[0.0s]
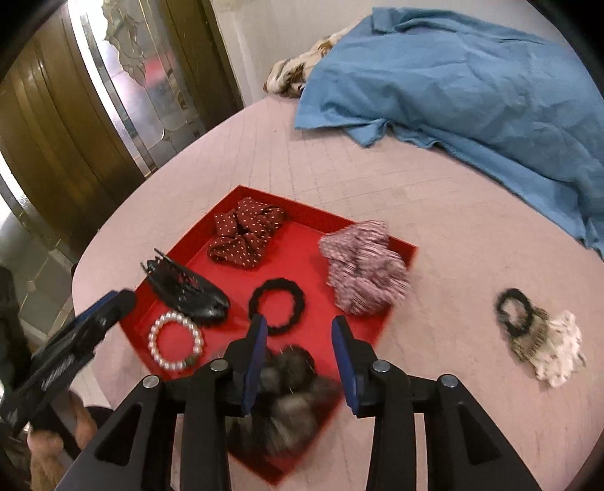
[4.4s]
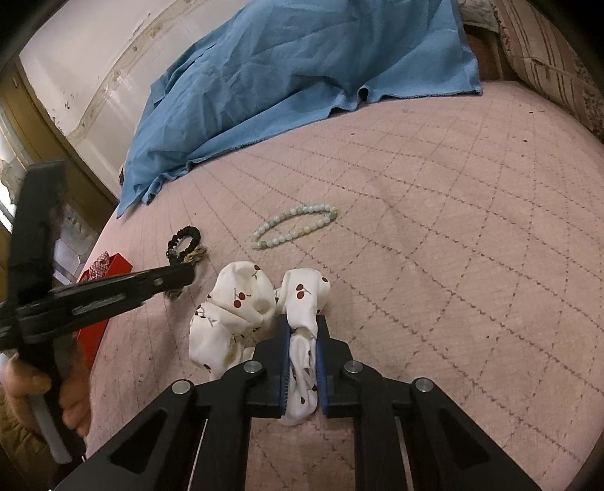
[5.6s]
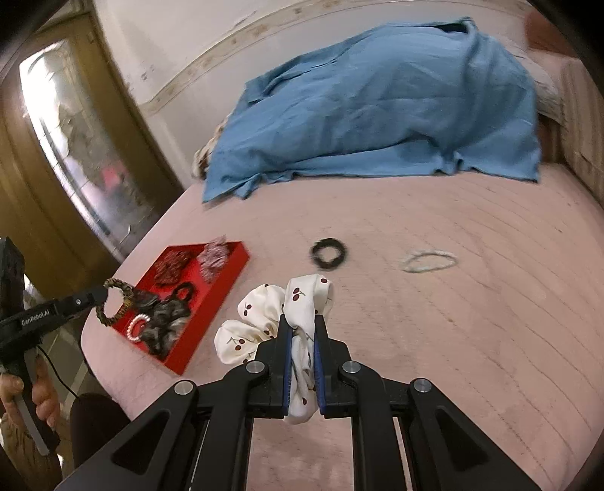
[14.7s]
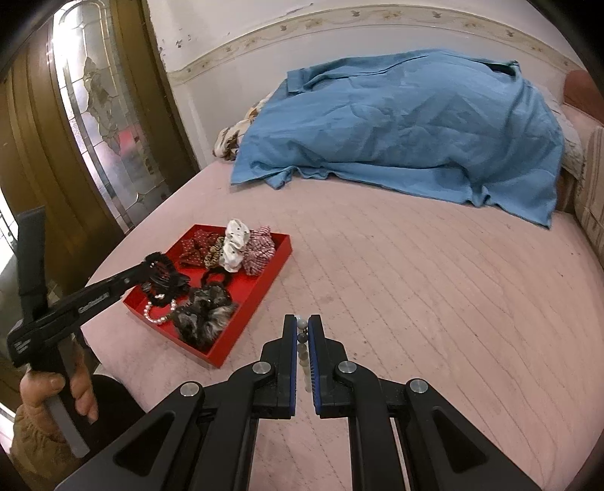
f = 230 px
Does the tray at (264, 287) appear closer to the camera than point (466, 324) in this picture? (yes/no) No.
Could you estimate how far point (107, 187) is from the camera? I'd say 748 millimetres.
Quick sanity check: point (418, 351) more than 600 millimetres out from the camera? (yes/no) No.
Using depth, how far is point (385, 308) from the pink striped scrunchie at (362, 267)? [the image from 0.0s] They're about 44 millimetres apart.
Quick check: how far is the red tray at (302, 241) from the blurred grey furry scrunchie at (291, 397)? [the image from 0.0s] Close to 166 millimetres.
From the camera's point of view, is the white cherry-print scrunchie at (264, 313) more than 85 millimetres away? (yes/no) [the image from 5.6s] Yes.
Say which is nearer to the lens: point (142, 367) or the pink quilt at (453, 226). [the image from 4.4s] The closer one is the pink quilt at (453, 226).
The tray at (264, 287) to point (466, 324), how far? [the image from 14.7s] 291 millimetres
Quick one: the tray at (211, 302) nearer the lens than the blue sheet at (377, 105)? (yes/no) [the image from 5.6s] Yes.
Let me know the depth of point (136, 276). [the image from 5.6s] Depth: 522 millimetres.
